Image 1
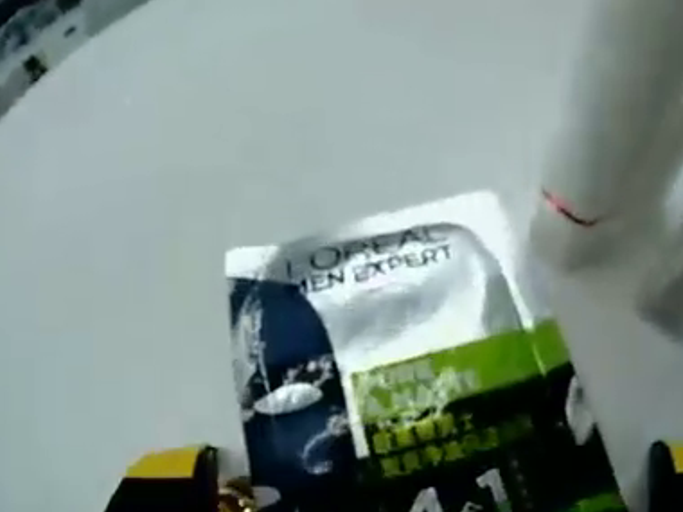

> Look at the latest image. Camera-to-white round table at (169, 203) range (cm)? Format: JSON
{"estimate_cm": 20.0}
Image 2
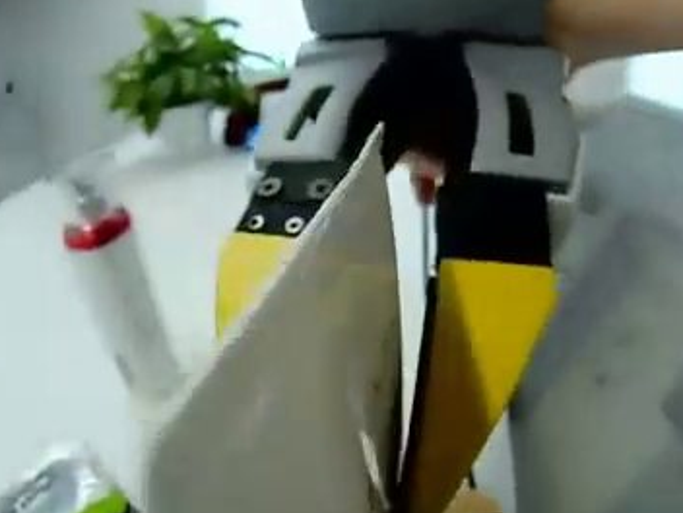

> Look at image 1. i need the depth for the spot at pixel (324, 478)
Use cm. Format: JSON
{"estimate_cm": 10.8}
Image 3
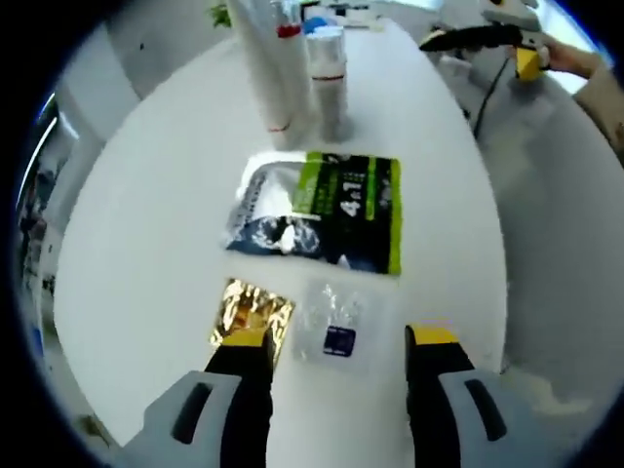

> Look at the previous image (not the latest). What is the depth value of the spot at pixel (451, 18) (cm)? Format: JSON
{"estimate_cm": 10.2}
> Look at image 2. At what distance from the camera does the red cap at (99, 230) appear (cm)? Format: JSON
{"estimate_cm": 20.2}
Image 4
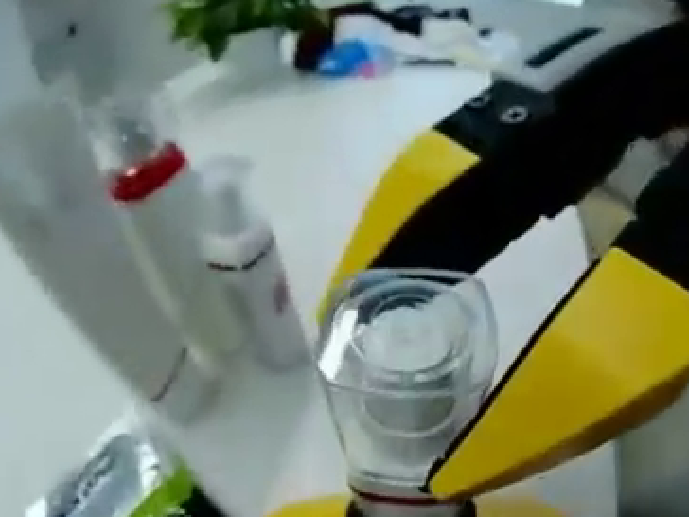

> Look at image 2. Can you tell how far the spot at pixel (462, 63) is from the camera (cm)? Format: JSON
{"estimate_cm": 10.6}
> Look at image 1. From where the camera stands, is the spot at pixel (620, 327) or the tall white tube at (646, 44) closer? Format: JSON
{"estimate": "tall white tube at (646, 44)"}
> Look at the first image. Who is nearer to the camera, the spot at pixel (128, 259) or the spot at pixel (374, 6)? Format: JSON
{"estimate": "spot at pixel (128, 259)"}
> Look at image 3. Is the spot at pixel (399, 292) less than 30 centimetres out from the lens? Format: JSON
{"estimate": true}
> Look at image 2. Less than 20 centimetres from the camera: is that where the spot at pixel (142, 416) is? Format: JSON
{"estimate": false}
